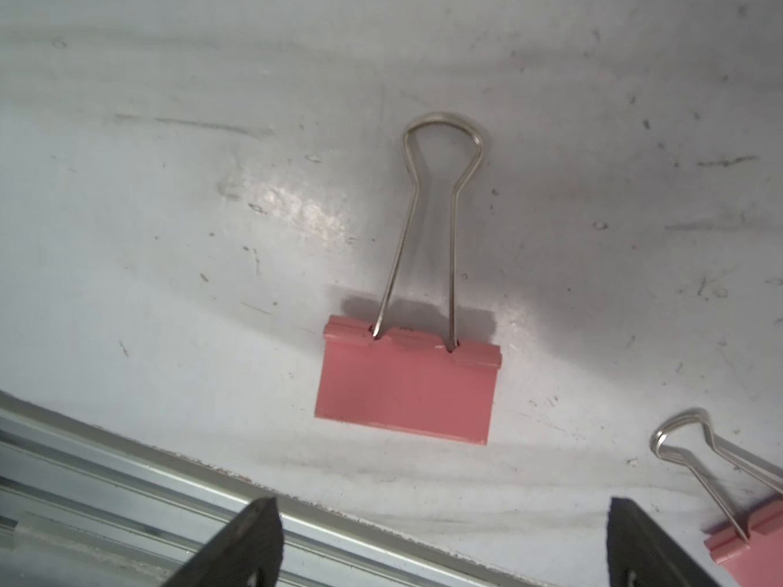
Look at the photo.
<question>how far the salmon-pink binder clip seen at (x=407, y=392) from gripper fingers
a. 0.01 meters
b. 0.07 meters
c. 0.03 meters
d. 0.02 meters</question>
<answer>c. 0.03 meters</answer>
